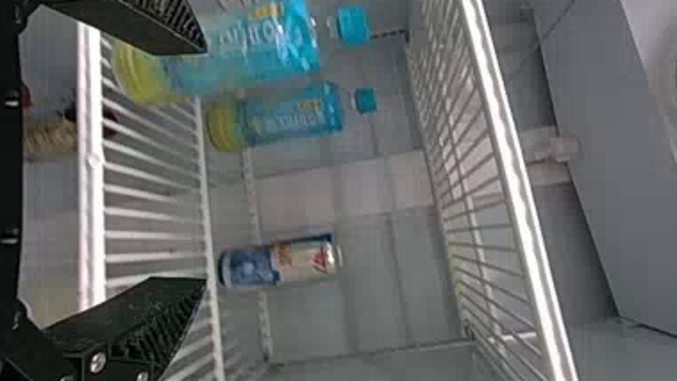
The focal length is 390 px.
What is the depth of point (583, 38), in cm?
47.4
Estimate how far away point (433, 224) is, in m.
0.575
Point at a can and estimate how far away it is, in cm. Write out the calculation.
Position in the image: (297, 260)
Endpoints: (218, 273), (338, 254)
Size in the image = √((338 − 218)² + (273 − 254)²) = 121 px
Actual size ≈ 13.3 cm
Depth = focal length × actual size ÷ size in the image = 390 × 13.3 ÷ 121 = 42.9 cm
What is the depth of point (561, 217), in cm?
55.3
